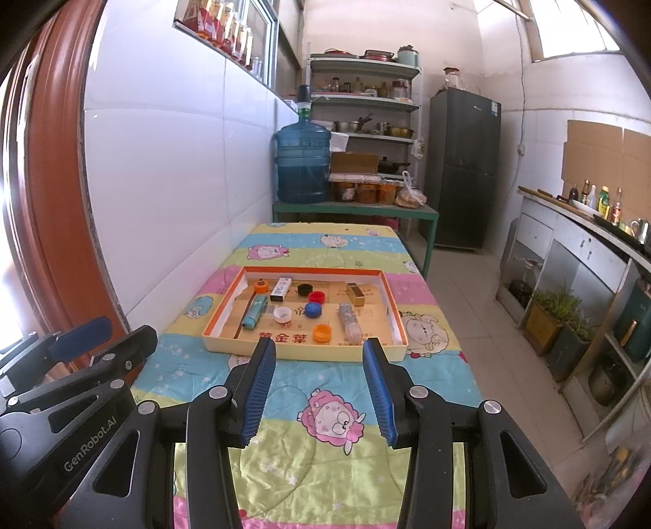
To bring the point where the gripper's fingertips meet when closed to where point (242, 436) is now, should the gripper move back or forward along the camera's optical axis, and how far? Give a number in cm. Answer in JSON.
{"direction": "back", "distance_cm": 6.5}

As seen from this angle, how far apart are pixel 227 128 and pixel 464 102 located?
77.08 inches

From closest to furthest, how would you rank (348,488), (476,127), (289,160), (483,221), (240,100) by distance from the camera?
(348,488), (240,100), (289,160), (476,127), (483,221)

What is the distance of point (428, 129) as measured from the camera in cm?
189.3

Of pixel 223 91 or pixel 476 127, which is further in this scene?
pixel 476 127

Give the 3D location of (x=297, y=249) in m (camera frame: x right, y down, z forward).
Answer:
(-0.067, -0.082, 0.698)

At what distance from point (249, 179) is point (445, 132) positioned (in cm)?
172.9

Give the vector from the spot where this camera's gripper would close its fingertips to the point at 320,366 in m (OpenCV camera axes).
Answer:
(-0.002, 0.086, 0.207)

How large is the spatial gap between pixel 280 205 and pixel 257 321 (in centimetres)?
84.7

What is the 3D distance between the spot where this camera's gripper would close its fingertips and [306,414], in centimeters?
18.8

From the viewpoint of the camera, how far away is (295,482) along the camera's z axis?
0.630 ft

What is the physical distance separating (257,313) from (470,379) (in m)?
0.361

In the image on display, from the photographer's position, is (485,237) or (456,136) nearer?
(456,136)

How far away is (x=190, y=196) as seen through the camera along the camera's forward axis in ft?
1.499

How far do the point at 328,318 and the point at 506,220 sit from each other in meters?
2.256

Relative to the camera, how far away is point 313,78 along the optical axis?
73.46 inches

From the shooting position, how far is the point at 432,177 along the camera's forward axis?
1966 mm

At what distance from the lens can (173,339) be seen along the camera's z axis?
0.360 metres

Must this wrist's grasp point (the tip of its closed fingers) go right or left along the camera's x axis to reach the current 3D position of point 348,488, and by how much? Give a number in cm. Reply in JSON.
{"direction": "right", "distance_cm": 2.7}

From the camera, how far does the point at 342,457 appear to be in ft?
0.720

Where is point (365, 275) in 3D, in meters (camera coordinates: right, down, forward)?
(0.094, -0.006, 0.528)

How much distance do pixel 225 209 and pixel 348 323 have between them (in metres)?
0.469

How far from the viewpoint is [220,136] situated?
1.762 feet

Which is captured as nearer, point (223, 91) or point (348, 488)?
point (348, 488)

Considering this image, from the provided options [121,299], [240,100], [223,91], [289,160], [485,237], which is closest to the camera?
[121,299]

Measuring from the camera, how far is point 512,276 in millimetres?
1278

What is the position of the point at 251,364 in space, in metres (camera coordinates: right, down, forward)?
(-0.029, 0.035, 0.097)
